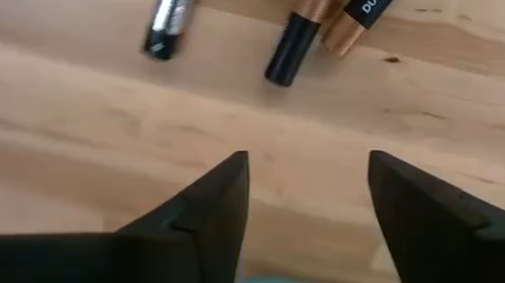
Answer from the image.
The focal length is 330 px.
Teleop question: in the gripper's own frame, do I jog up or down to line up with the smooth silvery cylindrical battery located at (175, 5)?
up
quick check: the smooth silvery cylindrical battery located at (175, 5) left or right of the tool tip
left
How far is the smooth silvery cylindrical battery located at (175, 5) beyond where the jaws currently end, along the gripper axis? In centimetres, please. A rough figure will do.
5
